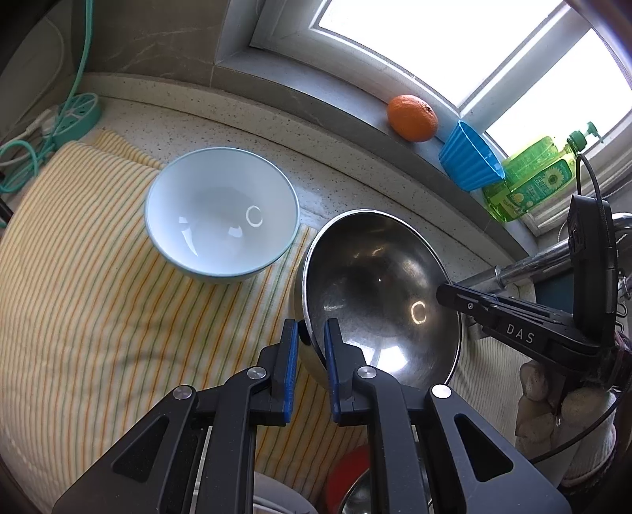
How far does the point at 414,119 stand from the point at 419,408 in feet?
1.038

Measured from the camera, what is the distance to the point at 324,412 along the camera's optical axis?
0.576 ft

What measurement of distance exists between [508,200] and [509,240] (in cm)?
10.4

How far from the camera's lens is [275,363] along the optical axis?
85mm

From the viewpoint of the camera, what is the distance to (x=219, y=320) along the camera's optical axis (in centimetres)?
17.5

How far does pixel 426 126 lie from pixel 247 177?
24.0 centimetres

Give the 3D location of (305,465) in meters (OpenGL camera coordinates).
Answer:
(-0.005, -0.172, -0.153)

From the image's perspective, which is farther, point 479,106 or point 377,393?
point 479,106

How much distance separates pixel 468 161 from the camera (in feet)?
0.881

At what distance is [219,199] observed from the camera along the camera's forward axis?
0.600 feet

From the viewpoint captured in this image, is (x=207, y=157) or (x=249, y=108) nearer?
(x=207, y=157)

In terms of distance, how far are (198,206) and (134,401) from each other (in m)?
0.164

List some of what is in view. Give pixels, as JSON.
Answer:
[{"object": "teal round plug block", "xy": [77, 115]}]

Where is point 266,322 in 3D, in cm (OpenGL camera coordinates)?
(-3.7, -4.8, -19.0)

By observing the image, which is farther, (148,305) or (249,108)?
(249,108)

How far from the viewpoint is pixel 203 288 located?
181 mm

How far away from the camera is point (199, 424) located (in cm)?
6.1

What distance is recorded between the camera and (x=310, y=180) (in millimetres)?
312
